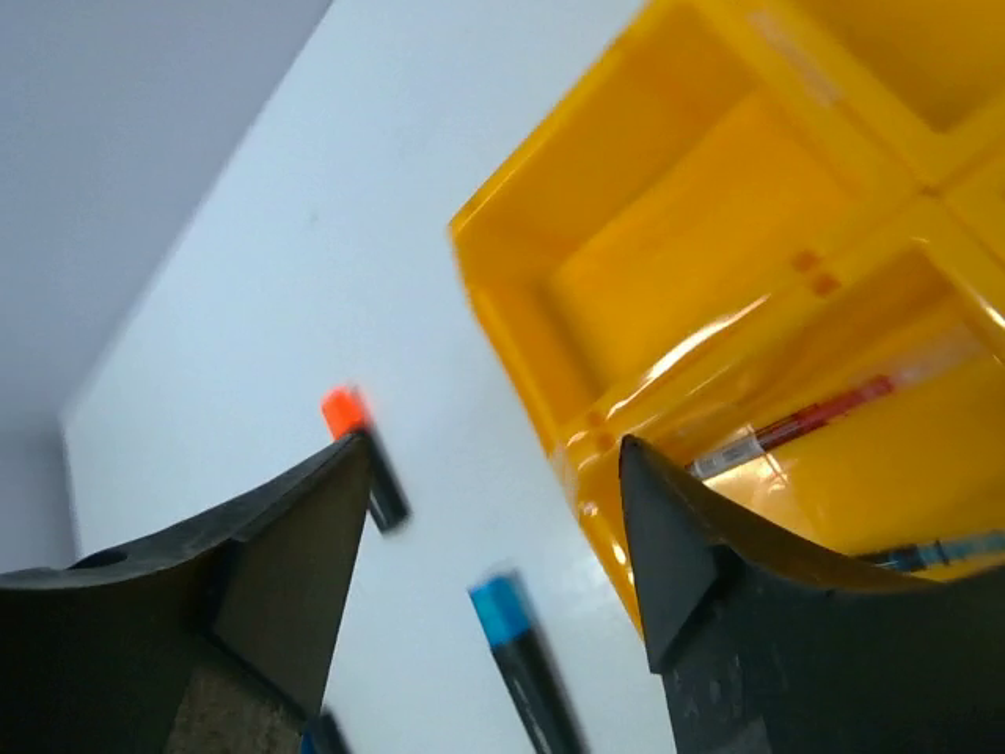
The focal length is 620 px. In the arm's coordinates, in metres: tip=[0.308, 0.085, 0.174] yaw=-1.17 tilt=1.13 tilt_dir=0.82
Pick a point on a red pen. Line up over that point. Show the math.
Red pen: pixel (801, 421)
Where the gripper would land: (734, 444)
Error right in the picture ~ 0.027 m
Error up in the picture ~ 0.009 m
Picture right, in the arm's axes = (cos(yaw), sin(yaw)) = (cos(-1.17), sin(-1.17)) = (0.390, -0.921)
Picture up, in the arm's axes = (-sin(yaw), cos(yaw)) = (0.921, 0.390)
Move = error right * picture right + error up * picture up = 0.027 * (0.390, -0.921) + 0.009 * (0.921, 0.390) = (0.019, -0.021) m
Goal = tip + move = (0.308, 0.085) + (0.019, -0.021) = (0.327, 0.064) m
Length of the move = sqrt(0.019**2 + (-0.021)**2) = 0.028 m
Already lined up (within 0.02 m)? 0.028 >= 0.02, so no
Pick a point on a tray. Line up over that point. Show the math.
Tray: pixel (707, 267)
Where the gripper would land: (734, 444)
Error right in the picture ~ -0.011 m
Error up in the picture ~ 0.080 m
Picture right, in the arm's axes = (cos(yaw), sin(yaw)) = (cos(-1.17), sin(-1.17)) = (0.390, -0.921)
Picture up, in the arm's axes = (-sin(yaw), cos(yaw)) = (0.921, 0.390)
Move = error right * picture right + error up * picture up = -0.011 * (0.390, -0.921) + 0.080 * (0.921, 0.390) = (0.069, 0.041) m
Goal = tip + move = (0.308, 0.085) + (0.069, 0.041) = (0.377, 0.126) m
Length of the move = sqrt(0.069**2 + 0.041**2) = 0.080 m
Already lined up (within 0.02 m)? 0.080 >= 0.02, so no
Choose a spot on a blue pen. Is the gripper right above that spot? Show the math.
Blue pen: pixel (942, 550)
Where the gripper would land: (734, 444)
Error right in the picture ~ 0.072 m
Error up in the picture ~ -0.037 m
Picture right, in the arm's axes = (cos(yaw), sin(yaw)) = (cos(-1.17), sin(-1.17)) = (0.390, -0.921)
Picture up, in the arm's axes = (-sin(yaw), cos(yaw)) = (0.921, 0.390)
Move = error right * picture right + error up * picture up = 0.072 * (0.390, -0.921) + (-0.037) * (0.921, 0.390) = (-0.006, -0.081) m
Goal = tip + move = (0.308, 0.085) + (-0.006, -0.081) = (0.302, 0.004) m
Length of the move = sqrt((-0.006)**2 + (-0.081)**2) = 0.081 m
Lined up (within 0.02 m)? 0.081 >= 0.02, so no
